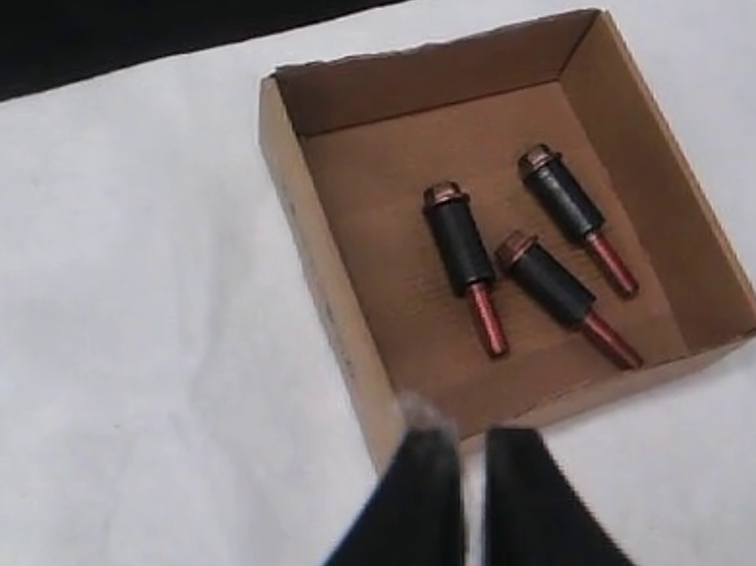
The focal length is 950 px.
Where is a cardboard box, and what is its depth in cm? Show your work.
Location: (383, 167)
Edge pixels: (308, 286), (682, 149)
Size in the image = √((682 - 308)² + (286 - 149)²) = 398 px
True size ≈ 15.7 cm
Depth = focal length · true size / size in the image = 950 · 15.7 / 398 = 37.5 cm
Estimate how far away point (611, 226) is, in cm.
41.3
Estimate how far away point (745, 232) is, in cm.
43.0
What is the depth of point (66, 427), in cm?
33.1
